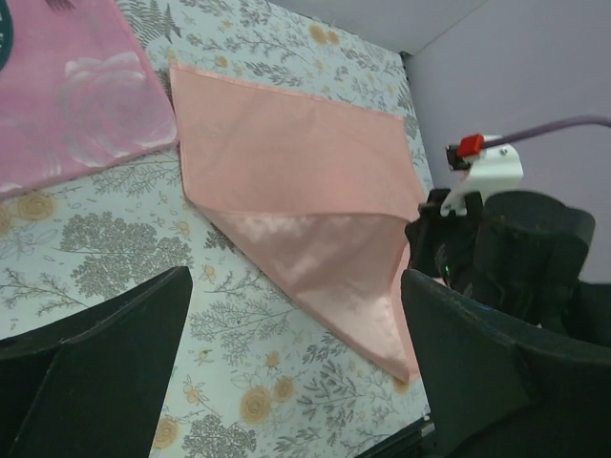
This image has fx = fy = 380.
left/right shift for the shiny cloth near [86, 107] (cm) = left: 22
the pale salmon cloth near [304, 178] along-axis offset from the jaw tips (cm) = 34
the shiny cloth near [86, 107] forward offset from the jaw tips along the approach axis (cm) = 26
